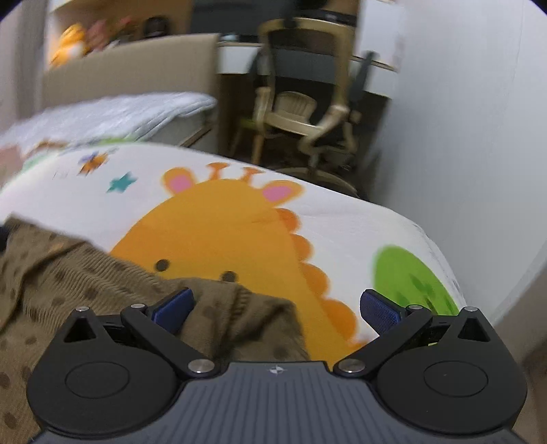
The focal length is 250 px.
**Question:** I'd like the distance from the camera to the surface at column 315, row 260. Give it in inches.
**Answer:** 9.4 inches or so.

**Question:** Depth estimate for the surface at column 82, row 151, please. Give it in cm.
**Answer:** The camera is 35.1 centimetres from the surface at column 82, row 151.

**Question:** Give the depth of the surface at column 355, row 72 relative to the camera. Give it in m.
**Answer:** Maybe 0.834 metres.

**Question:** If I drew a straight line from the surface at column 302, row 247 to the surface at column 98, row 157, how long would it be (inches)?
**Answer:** 14.4 inches

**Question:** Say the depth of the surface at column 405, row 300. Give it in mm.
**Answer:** I'd say 218 millimetres.

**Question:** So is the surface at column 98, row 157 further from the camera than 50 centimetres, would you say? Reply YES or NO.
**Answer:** NO

